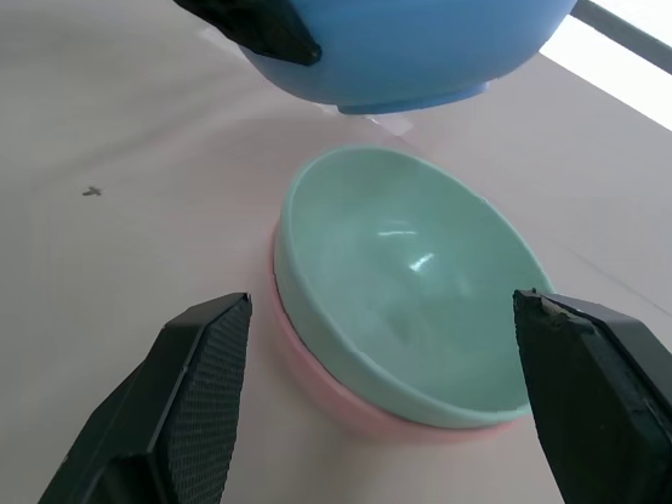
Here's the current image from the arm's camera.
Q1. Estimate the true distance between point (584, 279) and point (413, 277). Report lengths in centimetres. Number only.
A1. 17.1

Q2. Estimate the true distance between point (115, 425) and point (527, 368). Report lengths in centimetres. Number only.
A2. 7.2

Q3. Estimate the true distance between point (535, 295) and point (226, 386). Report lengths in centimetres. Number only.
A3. 6.1

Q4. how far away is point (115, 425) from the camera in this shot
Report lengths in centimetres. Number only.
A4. 6.0

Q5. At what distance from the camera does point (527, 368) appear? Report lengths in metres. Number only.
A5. 0.092

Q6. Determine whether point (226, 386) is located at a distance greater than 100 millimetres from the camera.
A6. No

